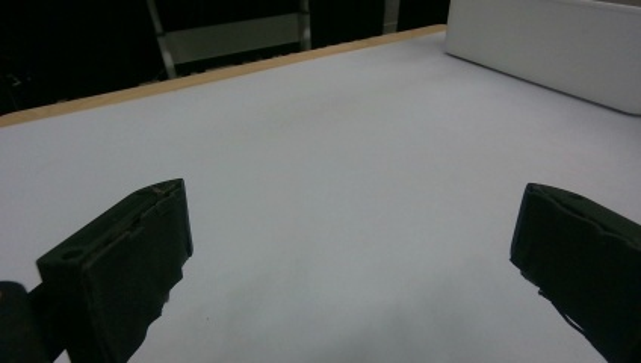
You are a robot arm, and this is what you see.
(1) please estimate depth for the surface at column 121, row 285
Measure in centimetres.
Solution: 6.3cm
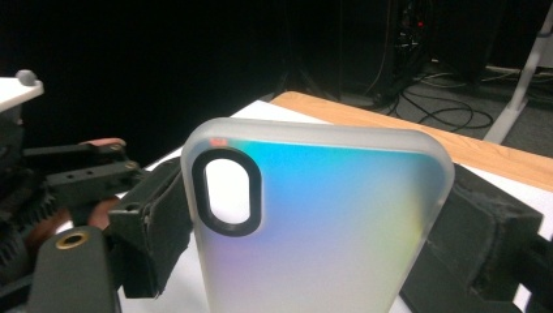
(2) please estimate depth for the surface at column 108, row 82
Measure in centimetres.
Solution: 94.4cm
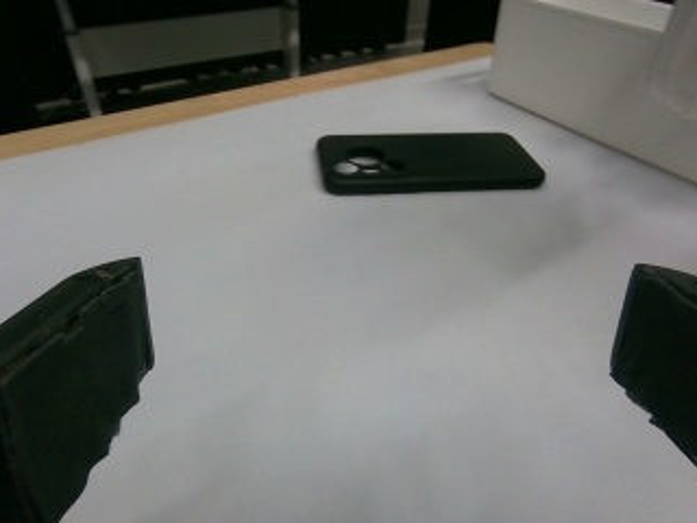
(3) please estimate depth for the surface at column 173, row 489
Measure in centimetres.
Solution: 16.9cm
